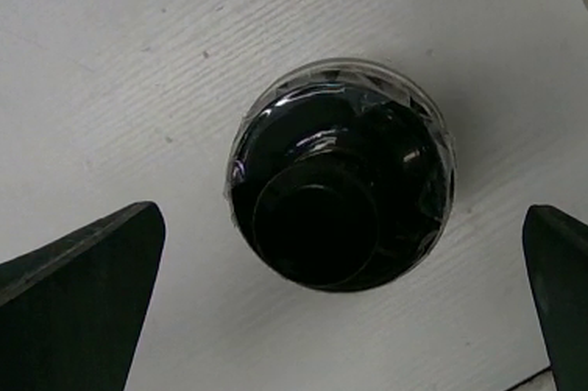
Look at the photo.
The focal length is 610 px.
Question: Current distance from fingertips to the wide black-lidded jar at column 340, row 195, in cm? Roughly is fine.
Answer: approx 3 centimeters

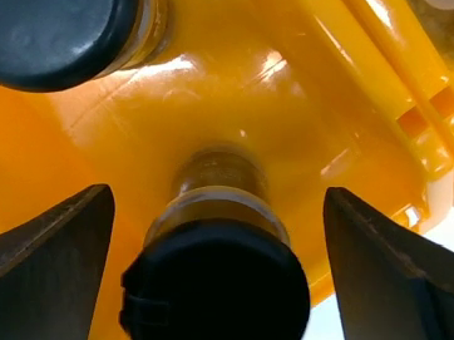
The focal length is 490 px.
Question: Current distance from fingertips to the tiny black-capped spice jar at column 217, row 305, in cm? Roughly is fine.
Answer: approx 5 centimeters

